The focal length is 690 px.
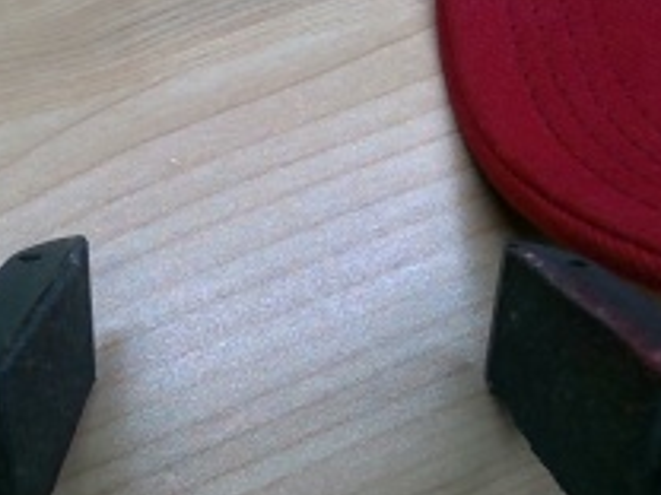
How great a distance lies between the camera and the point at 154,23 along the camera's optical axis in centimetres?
14.1

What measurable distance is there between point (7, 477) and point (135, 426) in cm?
3.9

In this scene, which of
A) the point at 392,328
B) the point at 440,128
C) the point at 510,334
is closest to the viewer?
the point at 510,334

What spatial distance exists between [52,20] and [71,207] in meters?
0.048

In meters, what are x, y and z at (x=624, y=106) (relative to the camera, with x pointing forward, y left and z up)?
(0.139, -0.055, 0.027)

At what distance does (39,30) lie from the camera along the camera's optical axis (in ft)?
0.449

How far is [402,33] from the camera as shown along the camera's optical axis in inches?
5.80

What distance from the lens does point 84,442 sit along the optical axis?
9.7 centimetres

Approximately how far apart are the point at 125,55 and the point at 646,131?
0.101m

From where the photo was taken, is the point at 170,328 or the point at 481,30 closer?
the point at 170,328

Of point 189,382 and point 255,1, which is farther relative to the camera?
point 255,1

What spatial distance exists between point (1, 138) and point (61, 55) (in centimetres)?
2.3

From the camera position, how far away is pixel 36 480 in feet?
0.220

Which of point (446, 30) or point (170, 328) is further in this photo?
point (446, 30)

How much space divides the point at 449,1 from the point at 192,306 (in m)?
0.086

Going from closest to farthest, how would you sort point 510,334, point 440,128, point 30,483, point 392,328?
point 30,483 < point 510,334 < point 392,328 < point 440,128

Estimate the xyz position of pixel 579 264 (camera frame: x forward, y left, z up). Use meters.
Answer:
(0.088, -0.030, -0.002)

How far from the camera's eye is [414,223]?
12.4 cm

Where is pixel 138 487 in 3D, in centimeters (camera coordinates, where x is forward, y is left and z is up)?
(9.5, 2.8, -3.5)

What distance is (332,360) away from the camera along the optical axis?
4.30 inches

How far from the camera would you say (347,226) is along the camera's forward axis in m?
0.122

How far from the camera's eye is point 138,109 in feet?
0.424

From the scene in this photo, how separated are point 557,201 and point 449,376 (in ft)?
0.121
